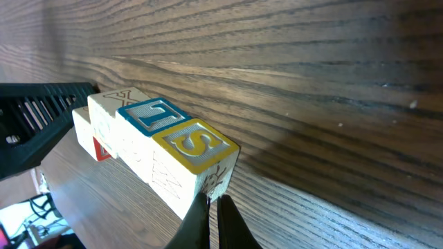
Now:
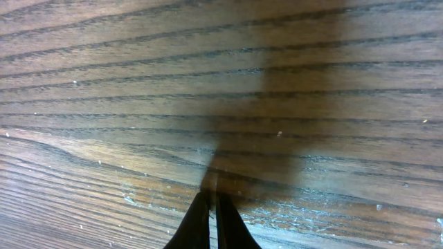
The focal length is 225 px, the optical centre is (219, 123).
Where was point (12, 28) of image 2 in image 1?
out of view
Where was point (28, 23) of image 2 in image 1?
out of view
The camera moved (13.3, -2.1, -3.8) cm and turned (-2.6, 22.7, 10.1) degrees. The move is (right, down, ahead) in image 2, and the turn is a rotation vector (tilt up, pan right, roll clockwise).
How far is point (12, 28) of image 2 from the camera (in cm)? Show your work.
In image 1: out of view, so can't triangulate
Depth ≈ 8.7 cm
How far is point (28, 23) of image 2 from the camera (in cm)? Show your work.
In image 1: out of view, so can't triangulate
Depth ≈ 8.4 cm
